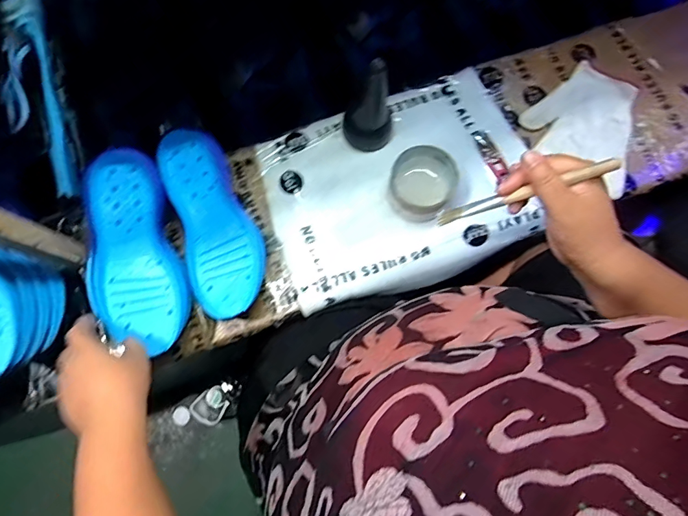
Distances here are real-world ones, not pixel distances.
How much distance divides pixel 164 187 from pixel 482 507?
49.2 centimetres

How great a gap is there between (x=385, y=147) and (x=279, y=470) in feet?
1.37

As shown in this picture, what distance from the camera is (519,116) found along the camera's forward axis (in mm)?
623

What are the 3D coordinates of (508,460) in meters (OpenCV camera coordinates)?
(0.075, 0.093, 0.204)

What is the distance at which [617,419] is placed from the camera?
0.723 feet

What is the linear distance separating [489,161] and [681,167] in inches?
10.57

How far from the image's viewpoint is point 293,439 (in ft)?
1.34

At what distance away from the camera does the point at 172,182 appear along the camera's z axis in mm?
549

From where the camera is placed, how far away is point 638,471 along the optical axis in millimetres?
195

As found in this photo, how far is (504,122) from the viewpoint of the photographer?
624 mm

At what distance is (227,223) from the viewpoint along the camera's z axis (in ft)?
1.80

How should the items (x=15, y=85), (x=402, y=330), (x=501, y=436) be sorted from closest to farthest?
(x=501, y=436) → (x=402, y=330) → (x=15, y=85)

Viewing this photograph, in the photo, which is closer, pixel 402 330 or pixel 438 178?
pixel 402 330

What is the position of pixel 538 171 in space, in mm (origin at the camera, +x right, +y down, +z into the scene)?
(163, -73, 374)

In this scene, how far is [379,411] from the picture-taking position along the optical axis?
10.15 inches

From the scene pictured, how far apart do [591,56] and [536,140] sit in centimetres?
15.1

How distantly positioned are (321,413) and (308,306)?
0.20 m

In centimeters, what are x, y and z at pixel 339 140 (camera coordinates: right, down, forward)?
(-0.6, -16.3, 61.6)

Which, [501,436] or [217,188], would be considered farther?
[217,188]

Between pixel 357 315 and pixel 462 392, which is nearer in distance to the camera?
pixel 462 392

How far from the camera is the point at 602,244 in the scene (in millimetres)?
379

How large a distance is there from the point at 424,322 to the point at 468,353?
0.383ft

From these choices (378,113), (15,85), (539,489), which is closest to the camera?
(539,489)
